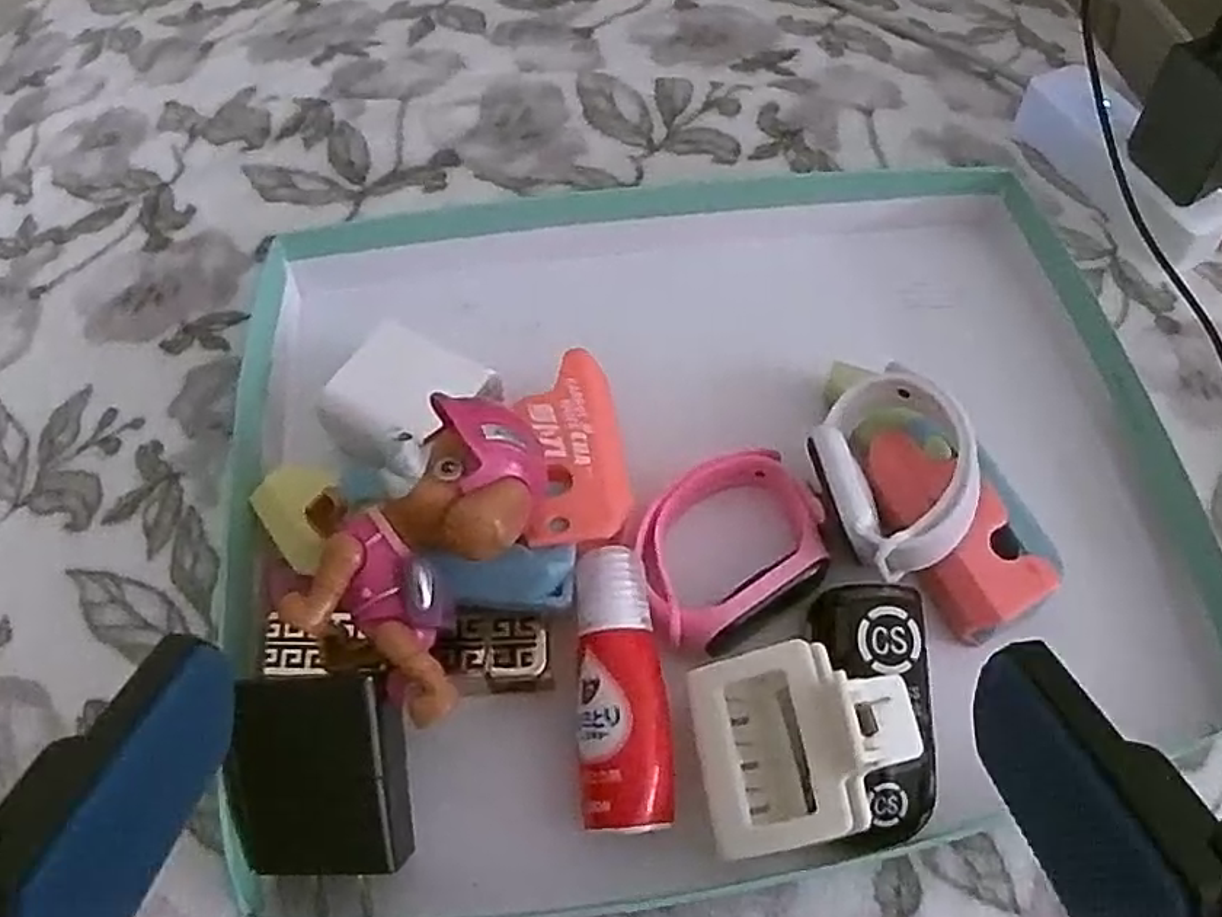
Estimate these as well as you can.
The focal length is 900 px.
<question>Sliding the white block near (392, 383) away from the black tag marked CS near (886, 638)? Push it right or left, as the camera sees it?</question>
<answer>left</answer>
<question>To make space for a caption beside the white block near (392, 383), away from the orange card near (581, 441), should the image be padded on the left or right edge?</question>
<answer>left</answer>
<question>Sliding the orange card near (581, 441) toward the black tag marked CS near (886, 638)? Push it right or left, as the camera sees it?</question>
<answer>right</answer>
